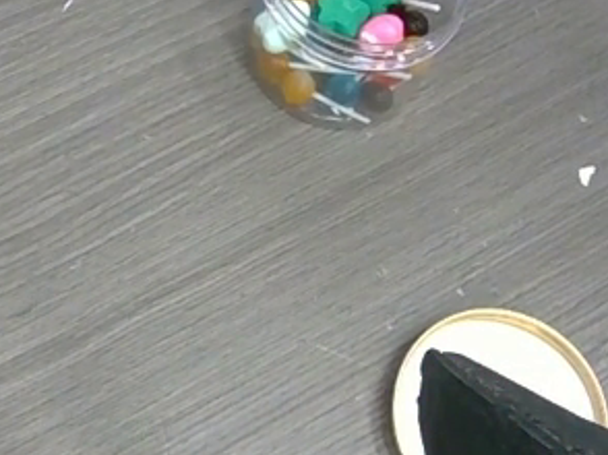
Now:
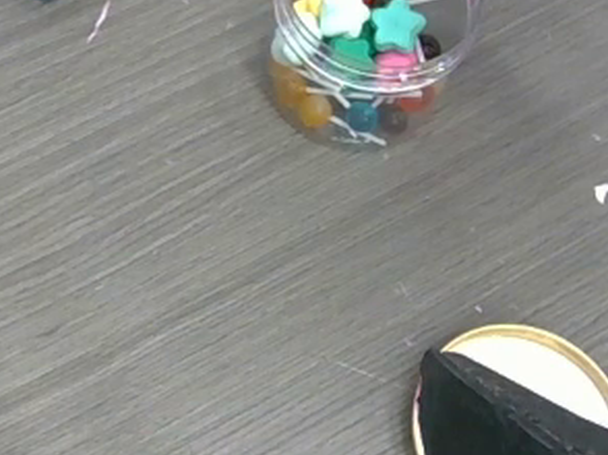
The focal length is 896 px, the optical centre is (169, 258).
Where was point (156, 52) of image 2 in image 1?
[134, 22]
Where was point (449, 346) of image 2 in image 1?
[432, 331]
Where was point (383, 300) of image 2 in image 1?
[364, 283]
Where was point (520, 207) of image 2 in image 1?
[503, 189]
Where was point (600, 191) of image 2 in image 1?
[585, 173]
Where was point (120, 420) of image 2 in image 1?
[95, 404]
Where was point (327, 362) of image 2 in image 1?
[307, 346]
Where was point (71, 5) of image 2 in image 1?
out of view
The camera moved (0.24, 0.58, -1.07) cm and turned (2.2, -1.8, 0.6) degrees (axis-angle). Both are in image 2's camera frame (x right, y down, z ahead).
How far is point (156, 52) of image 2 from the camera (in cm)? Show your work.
In image 1: (134, 22)
Lens distortion: small
With the camera's turn undone = (134, 22) rotated by (-2.2, 1.8, -0.6) degrees = (160, 59)
Parallax in y = 59 - 52 = 7 px, too small to triangulate
Estimated depth ≈ 41.5 cm
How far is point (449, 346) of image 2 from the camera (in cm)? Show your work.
In image 1: (432, 331)
Lens distortion: small
With the camera's turn undone = (432, 331) rotated by (-2.2, 1.8, -0.6) degrees = (465, 364)
Parallax in y = 364 - 346 = 18 px
Pixels from centre = 364 - 258 = 106 px
Depth = (focal length × move down - pixels from centre × move ahead) / parallax = (896 × 0.58 - 106 × (-1.07)) / 18 = (519.68 - (-113.42)) / 18 = 633.1 / 18 = 35.2 cm
